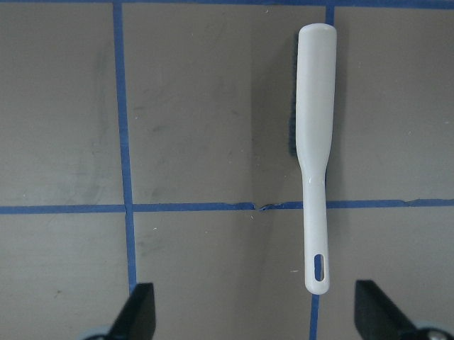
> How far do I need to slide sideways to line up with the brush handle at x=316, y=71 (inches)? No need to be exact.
3 inches to the right
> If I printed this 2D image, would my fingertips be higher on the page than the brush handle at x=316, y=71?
no
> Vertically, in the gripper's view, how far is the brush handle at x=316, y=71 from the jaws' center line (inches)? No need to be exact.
6 inches up
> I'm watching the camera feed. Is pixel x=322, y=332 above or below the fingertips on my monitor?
below
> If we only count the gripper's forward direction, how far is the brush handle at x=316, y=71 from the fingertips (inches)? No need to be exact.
7 inches
